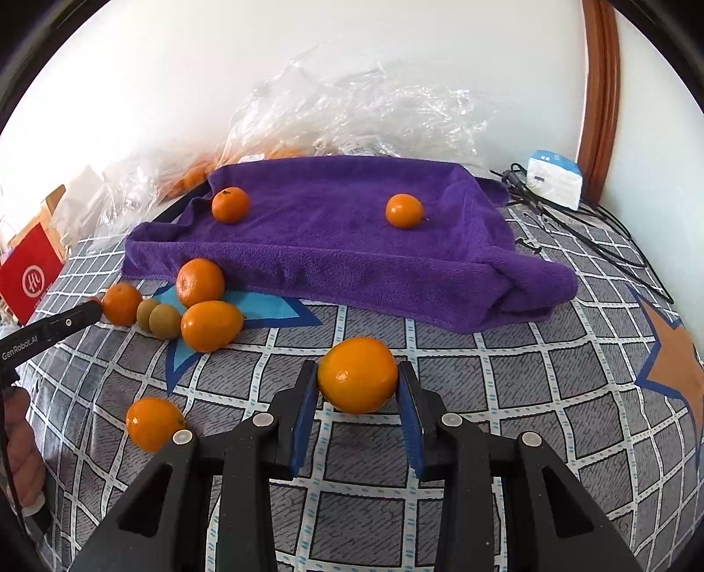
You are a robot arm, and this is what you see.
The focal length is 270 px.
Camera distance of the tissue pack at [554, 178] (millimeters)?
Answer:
281 mm.
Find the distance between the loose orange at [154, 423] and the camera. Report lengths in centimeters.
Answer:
9.7 cm.
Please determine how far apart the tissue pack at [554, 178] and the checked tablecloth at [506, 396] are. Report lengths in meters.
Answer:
0.340 m.
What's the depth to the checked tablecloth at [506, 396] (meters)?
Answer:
0.123 m.
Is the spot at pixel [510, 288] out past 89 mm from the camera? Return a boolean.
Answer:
True
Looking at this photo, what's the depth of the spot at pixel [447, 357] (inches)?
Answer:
5.7 in.
